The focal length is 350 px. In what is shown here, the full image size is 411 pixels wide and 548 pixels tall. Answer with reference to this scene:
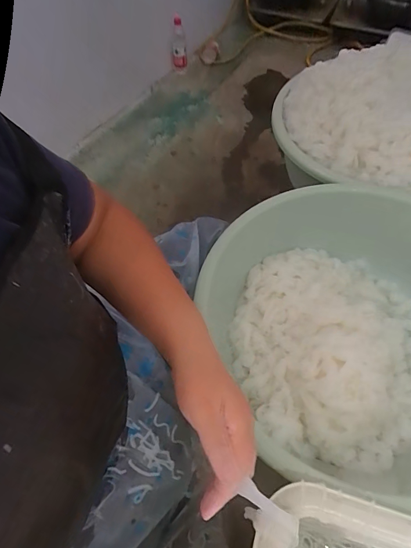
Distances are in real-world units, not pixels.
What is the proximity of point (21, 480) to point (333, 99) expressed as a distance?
0.757 metres

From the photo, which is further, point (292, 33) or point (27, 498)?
point (292, 33)

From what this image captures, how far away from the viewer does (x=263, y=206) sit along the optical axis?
0.575m

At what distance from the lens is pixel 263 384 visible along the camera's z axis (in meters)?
0.547

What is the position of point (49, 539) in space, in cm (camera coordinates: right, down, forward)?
(-10.5, 17.8, 23.4)

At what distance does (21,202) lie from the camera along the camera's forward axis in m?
0.252

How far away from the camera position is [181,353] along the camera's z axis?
12.40 inches

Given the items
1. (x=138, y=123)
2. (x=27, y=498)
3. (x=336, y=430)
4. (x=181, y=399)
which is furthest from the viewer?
(x=138, y=123)

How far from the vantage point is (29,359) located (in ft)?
0.695

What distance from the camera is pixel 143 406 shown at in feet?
1.317

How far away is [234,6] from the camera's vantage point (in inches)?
76.47

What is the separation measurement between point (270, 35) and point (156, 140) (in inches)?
39.40

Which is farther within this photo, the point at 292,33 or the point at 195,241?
the point at 292,33

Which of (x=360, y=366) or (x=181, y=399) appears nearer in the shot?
(x=181, y=399)

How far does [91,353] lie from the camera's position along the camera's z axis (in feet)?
0.902

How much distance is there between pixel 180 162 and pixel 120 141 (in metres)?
0.302

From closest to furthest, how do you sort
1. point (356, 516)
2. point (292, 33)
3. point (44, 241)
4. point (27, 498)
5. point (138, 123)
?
point (27, 498) → point (44, 241) → point (356, 516) → point (138, 123) → point (292, 33)

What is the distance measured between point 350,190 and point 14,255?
52.8cm

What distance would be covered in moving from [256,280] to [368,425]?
0.940 ft

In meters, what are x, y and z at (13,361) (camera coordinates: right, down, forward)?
(-0.111, 0.051, 0.202)

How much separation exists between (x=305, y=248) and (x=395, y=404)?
1.007 ft

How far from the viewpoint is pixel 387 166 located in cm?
64.4

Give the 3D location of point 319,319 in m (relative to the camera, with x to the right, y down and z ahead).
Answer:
(0.188, 0.075, 0.574)
